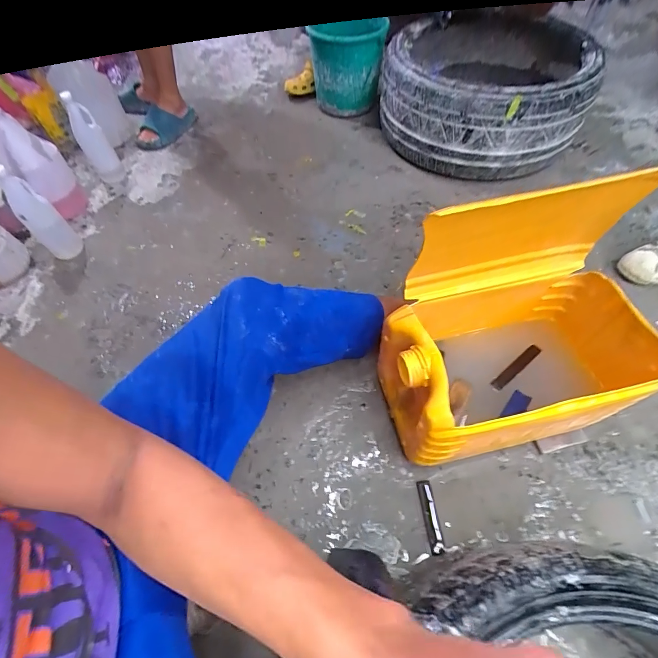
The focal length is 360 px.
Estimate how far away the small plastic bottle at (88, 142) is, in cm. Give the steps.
Endpoints: (63, 91), (117, 182)
Actual span: about 33.1 cm
Span in pixels = sqrt((117 - 63)^2 + (182 - 91)^2) = 106 px
Distance = focal length * actual span / span in pixels = 360 * 33.1 / 106 = 112.4 cm
